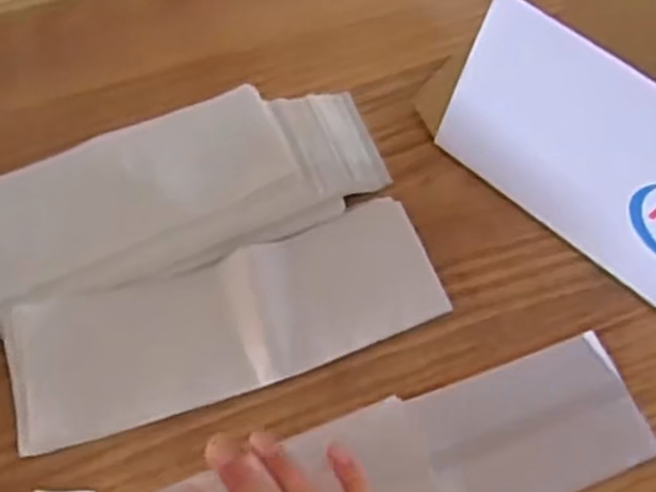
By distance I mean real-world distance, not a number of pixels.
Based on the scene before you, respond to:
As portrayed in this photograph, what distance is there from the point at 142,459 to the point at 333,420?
0.108 meters

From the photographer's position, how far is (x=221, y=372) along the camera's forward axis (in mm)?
507

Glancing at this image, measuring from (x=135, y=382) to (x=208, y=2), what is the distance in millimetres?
294

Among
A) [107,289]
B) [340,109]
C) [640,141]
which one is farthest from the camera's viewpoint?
[340,109]

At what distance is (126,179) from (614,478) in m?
0.333

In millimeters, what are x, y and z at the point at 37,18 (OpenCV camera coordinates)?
(-214, -168, 611)

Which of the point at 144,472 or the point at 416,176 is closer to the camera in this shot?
the point at 144,472

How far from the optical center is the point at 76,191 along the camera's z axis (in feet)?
1.742

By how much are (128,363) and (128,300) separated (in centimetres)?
3.7

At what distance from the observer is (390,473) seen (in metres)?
0.488

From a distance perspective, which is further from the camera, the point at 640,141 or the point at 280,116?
the point at 280,116

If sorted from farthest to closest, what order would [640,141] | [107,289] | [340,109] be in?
[340,109]
[107,289]
[640,141]

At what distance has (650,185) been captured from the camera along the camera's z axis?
18.65 inches

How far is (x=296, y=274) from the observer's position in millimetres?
520

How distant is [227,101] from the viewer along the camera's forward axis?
1.797 feet

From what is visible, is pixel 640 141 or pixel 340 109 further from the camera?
pixel 340 109

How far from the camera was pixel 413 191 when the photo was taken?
55.3cm

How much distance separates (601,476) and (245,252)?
0.779ft

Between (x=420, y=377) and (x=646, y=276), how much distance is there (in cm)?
14.9

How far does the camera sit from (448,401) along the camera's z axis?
0.501 m

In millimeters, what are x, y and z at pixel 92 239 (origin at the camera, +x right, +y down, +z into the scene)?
(-145, -5, 529)

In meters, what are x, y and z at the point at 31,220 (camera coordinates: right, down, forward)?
(-0.181, -0.017, 0.524)

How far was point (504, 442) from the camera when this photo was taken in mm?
492
